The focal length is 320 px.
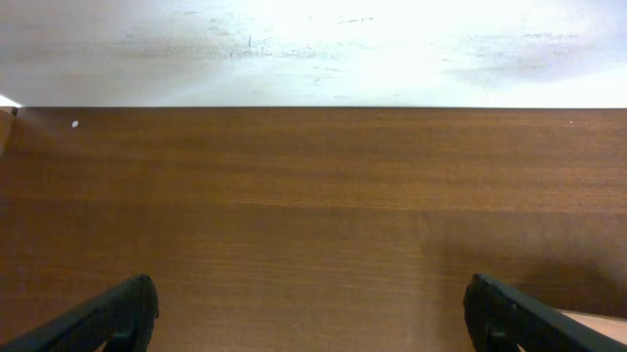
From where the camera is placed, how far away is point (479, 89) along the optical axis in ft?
1.365

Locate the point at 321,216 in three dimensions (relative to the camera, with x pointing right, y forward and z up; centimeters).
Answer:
(0.9, 42.8, -5.3)

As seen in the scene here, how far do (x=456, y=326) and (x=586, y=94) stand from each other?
34.8 centimetres

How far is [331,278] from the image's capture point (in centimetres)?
40.4

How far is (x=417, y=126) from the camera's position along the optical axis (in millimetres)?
455

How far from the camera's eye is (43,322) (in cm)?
41.2

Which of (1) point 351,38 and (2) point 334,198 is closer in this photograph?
(1) point 351,38

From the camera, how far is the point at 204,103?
0.478 m

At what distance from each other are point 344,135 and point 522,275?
0.290 m

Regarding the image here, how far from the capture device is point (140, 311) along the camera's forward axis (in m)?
0.087

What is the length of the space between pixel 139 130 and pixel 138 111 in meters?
0.032

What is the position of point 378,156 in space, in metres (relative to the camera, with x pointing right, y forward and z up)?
(0.089, 0.446, 0.028)

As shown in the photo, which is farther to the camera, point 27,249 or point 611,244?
point 27,249

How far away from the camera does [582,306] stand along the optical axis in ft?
1.233

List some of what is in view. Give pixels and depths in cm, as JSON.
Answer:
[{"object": "white wall", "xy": [313, 49], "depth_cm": 35.3}]

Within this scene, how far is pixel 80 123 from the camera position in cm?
49.5

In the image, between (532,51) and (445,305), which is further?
(445,305)

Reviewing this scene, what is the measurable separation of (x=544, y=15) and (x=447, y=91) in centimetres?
14.0
